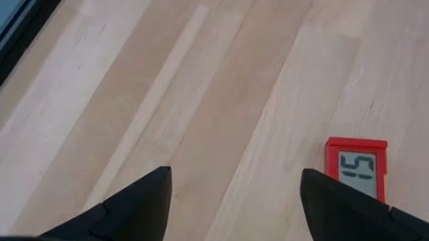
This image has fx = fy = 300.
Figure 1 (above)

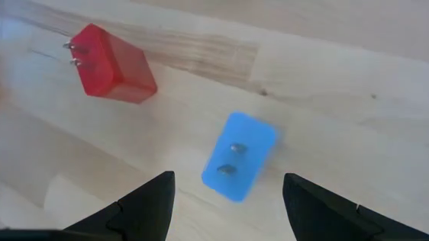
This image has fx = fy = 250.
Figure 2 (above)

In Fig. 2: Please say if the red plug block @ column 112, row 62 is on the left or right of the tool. Should be left.
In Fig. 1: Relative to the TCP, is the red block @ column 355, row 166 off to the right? yes
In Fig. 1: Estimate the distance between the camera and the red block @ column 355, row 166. Around 7.3 inches.
